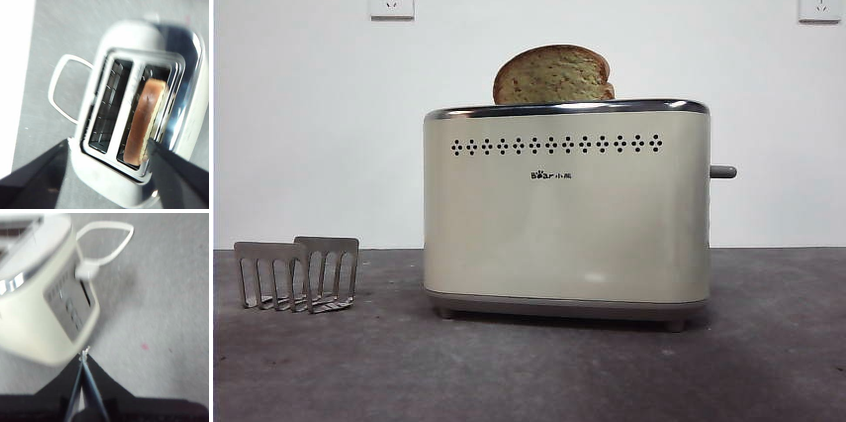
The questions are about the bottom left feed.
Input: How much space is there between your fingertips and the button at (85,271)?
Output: Roughly 0.149 m.
